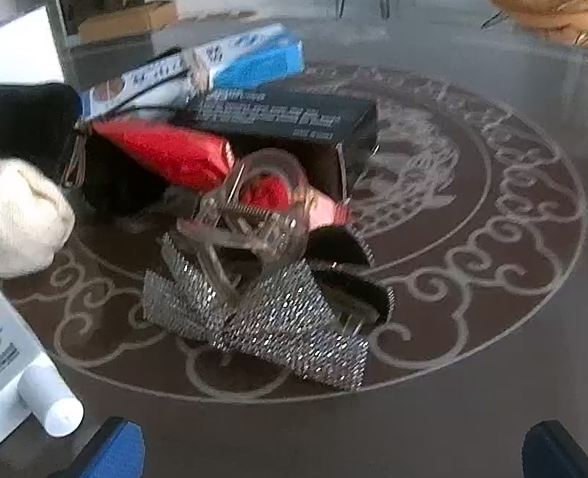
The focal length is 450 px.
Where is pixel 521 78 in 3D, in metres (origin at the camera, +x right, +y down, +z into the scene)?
(0.191, -0.143, 0.337)

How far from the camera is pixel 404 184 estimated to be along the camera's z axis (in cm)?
21.7

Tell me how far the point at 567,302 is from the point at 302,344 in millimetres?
104

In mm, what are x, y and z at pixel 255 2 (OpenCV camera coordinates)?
(-274, -1519, 2617)

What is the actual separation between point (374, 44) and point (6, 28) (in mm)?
343

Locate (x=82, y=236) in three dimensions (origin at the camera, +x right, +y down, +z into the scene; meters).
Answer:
(-0.107, -0.004, 0.210)

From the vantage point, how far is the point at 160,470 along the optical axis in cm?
11.9

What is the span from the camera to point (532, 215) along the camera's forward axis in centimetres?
19.3

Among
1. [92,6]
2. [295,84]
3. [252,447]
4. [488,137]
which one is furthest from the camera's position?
[92,6]

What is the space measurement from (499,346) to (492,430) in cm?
3.3

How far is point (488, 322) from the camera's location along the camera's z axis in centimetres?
14.8

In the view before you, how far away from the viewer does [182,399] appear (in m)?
0.14

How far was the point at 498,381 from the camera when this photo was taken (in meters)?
0.13

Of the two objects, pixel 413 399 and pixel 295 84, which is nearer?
pixel 413 399

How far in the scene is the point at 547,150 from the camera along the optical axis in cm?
24.0

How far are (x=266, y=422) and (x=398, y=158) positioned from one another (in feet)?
0.53

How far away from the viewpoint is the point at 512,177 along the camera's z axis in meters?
0.22

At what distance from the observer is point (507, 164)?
0.23 meters

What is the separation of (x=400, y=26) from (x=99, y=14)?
10.638 ft

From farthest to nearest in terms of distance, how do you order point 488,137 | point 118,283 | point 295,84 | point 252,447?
1. point 295,84
2. point 488,137
3. point 118,283
4. point 252,447

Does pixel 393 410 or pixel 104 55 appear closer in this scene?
pixel 393 410

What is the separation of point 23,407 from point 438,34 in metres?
0.49

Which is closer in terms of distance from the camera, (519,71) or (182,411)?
(182,411)
